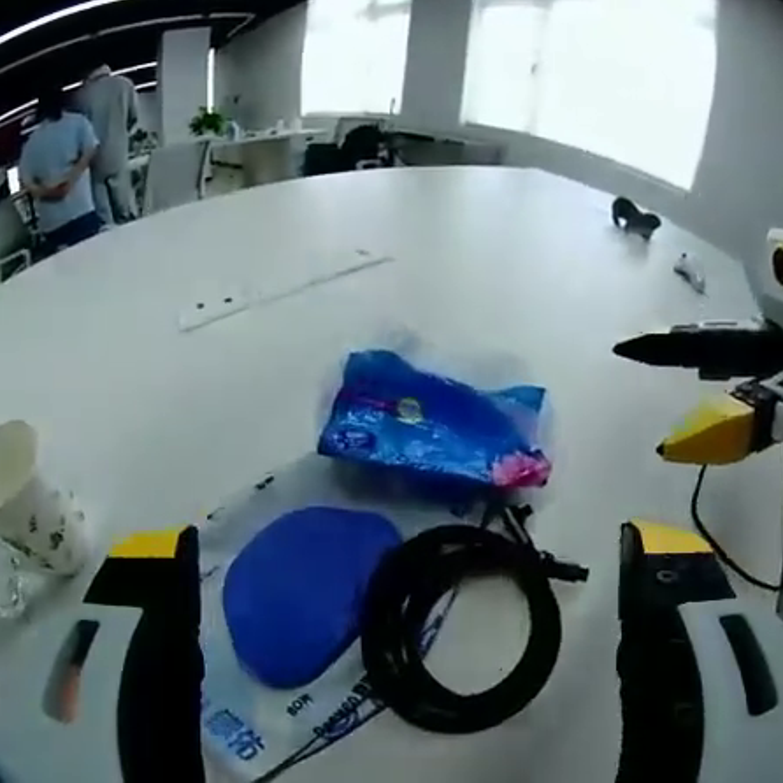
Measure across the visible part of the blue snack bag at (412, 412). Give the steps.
Actual size ~ 12.4 cm
Opposite edges: (334, 398), (534, 436)
Apparent size = sqrt((534 - 334)**2 + (436 - 398)**2) = 204 px
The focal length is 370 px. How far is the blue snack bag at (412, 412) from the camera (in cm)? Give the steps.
Distance = focal length * actual size / apparent size = 370 * 12.4 / 204 = 22.5 cm
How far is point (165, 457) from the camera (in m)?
0.221
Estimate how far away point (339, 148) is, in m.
2.273
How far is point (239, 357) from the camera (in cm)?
31.1
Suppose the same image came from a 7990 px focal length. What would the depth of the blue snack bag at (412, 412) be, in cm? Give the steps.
Distance = focal length * actual size / apparent size = 7990 * 12.4 / 204 = 485.7 cm
